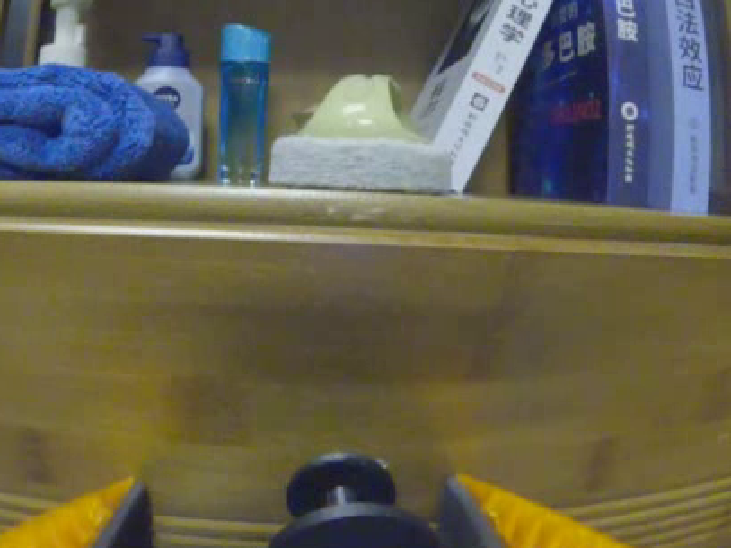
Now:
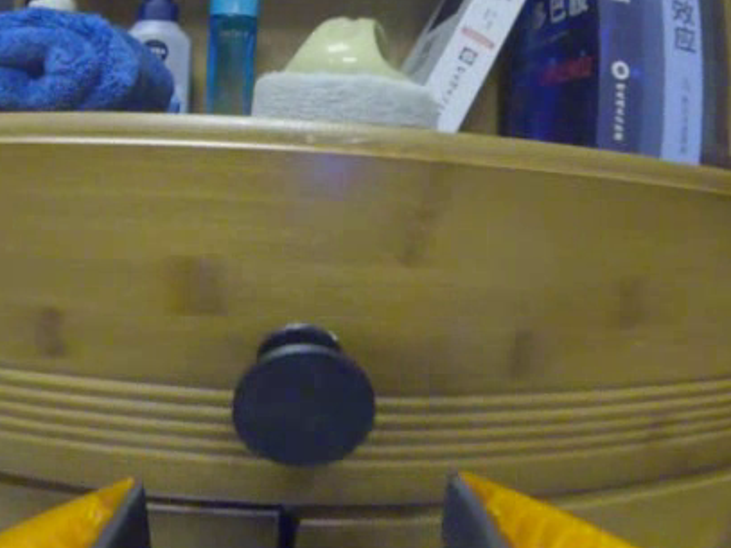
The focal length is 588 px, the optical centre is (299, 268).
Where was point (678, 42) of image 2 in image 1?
[685, 80]
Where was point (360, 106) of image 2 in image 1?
[377, 171]
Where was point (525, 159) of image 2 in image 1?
[540, 224]
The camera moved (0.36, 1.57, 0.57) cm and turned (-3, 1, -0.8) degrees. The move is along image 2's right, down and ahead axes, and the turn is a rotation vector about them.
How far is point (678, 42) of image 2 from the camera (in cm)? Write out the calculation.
Match in image 1: (685, 80)
Lens distortion: too large to triangulate
Depth by eye: about 29.9 cm
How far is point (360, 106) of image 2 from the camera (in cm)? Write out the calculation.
Match in image 1: (377, 171)
Lens distortion: too large to triangulate
Depth by eye: about 20.8 cm
